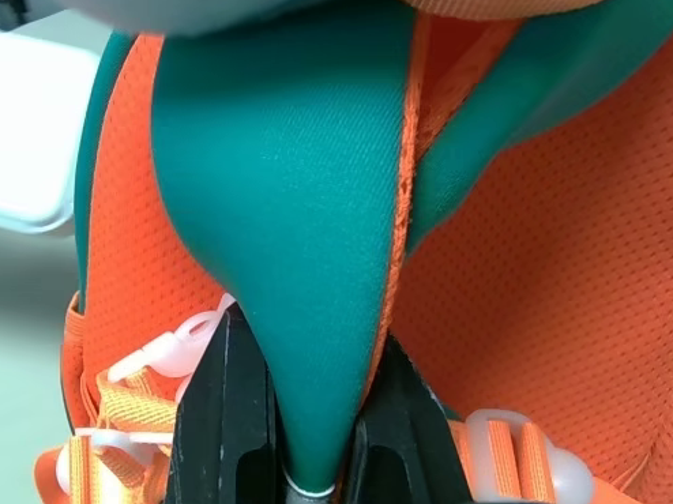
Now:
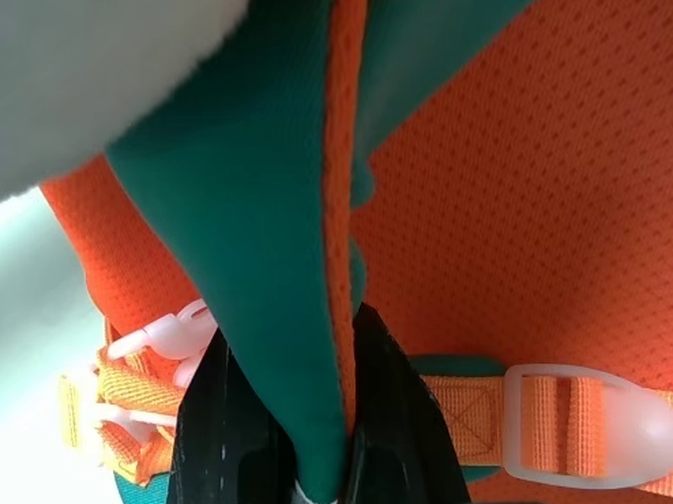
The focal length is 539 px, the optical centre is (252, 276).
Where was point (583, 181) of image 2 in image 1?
hidden
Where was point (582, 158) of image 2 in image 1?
hidden
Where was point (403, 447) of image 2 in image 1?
on the gripper
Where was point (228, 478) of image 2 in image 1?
on the gripper
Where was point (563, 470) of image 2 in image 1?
out of view
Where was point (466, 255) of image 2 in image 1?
hidden
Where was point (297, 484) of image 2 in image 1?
moved
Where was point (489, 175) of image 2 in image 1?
hidden
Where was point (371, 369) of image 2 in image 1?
on the gripper
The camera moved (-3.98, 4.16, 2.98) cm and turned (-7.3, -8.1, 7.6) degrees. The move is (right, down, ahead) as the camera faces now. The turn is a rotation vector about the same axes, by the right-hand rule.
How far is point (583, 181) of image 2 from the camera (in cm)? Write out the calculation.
In image 1: hidden, so can't triangulate
Depth by eye ~ 10.5 cm
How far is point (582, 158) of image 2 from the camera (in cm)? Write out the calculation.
In image 1: hidden, so can't triangulate
Depth by eye ~ 10.3 cm
